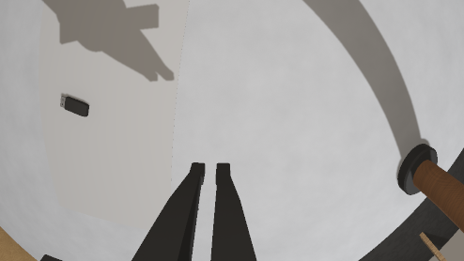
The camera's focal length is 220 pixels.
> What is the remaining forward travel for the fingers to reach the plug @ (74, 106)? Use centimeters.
8.5
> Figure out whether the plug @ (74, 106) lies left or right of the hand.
left
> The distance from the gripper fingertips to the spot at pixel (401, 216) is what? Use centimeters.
41.4
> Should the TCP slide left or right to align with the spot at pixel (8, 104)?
left
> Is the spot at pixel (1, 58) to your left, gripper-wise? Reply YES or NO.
YES.
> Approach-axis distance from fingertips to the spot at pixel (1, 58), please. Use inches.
3.5
